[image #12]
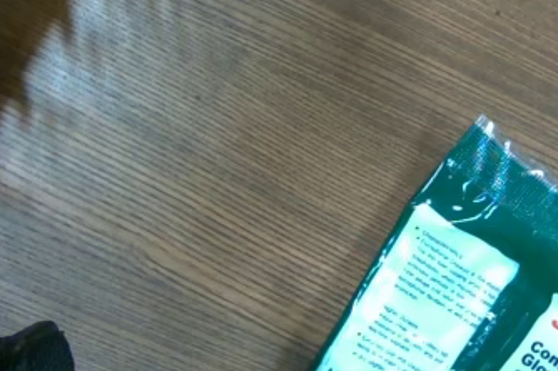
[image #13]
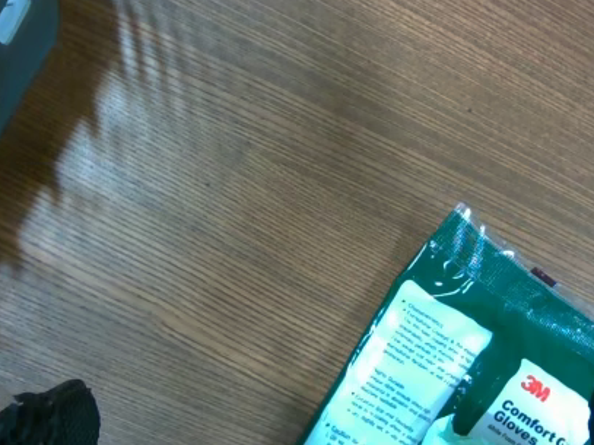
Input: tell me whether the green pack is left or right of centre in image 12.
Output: right
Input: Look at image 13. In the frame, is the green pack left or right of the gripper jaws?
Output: right
